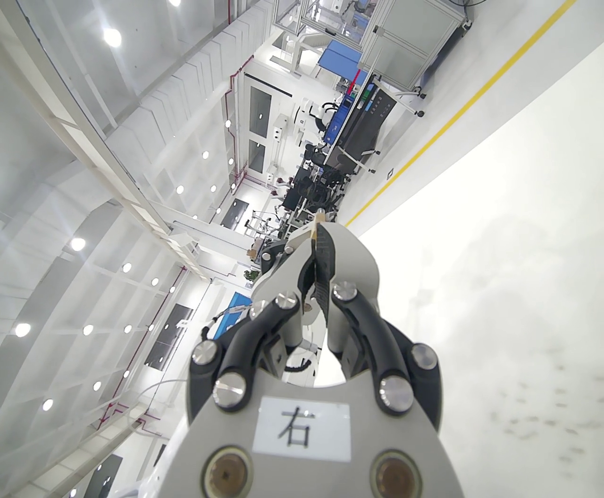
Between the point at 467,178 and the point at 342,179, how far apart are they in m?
4.730

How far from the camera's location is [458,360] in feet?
0.783

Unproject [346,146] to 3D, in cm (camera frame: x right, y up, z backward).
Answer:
(66.5, 126.3, -329.6)

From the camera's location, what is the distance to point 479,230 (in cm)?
28.2

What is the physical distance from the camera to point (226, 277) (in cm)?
625.8

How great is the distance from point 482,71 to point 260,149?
19.259 feet

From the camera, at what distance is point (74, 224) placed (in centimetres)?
285.9

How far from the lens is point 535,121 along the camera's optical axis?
0.250m

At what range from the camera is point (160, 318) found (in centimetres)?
578.1

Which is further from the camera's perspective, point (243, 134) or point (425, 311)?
point (243, 134)

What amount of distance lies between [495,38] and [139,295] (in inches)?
271.78

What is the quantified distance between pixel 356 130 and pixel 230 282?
5.014m

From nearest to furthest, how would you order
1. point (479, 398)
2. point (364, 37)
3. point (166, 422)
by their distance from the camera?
point (479, 398), point (364, 37), point (166, 422)

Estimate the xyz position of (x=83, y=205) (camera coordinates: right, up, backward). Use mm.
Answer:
(-2992, 372, -2910)

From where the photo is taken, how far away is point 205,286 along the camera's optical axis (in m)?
6.172

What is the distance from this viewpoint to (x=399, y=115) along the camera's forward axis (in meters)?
3.176

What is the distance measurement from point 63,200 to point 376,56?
13.526 ft

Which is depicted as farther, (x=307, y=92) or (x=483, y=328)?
(x=307, y=92)

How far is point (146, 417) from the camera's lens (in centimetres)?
500.0

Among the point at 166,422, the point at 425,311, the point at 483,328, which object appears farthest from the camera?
the point at 166,422

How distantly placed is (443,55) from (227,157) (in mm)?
5518

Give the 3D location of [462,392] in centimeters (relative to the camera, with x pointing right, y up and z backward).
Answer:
(17.0, -16.8, -21.9)

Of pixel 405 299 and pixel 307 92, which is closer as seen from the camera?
pixel 405 299
